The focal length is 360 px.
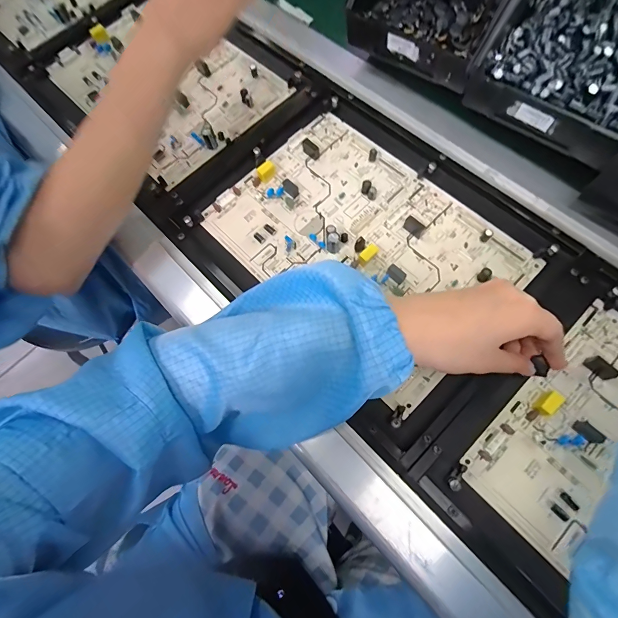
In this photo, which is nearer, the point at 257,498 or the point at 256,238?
the point at 256,238

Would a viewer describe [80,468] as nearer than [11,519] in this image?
No

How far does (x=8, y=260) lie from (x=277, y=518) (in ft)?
1.312

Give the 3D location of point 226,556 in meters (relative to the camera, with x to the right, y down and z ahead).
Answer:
(-0.097, 0.289, 0.417)

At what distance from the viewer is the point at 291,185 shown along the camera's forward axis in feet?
1.240

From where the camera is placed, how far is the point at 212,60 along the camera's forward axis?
1.451 ft

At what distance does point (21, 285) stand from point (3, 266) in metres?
0.027

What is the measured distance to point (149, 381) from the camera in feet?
0.826

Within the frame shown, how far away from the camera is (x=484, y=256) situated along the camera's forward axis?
341 mm

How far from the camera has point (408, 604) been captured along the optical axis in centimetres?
42.0

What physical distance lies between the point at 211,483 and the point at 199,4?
51.1 cm

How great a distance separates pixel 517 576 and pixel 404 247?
0.271 meters

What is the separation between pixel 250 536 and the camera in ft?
1.423

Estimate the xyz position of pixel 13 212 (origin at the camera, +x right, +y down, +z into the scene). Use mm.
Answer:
(-218, -71, 263)

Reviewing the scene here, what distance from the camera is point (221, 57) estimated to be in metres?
0.450

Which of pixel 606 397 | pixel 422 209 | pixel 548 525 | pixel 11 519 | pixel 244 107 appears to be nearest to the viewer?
pixel 11 519

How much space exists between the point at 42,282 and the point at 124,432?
17.3 centimetres

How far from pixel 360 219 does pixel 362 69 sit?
0.706 feet

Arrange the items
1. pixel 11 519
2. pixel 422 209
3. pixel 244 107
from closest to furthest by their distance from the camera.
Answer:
pixel 11 519 < pixel 422 209 < pixel 244 107

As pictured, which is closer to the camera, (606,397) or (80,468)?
(80,468)

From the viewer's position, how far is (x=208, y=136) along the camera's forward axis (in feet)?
1.303

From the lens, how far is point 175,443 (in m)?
0.261

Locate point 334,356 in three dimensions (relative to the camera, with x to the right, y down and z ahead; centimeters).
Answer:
(1.7, 3.2, 24.3)
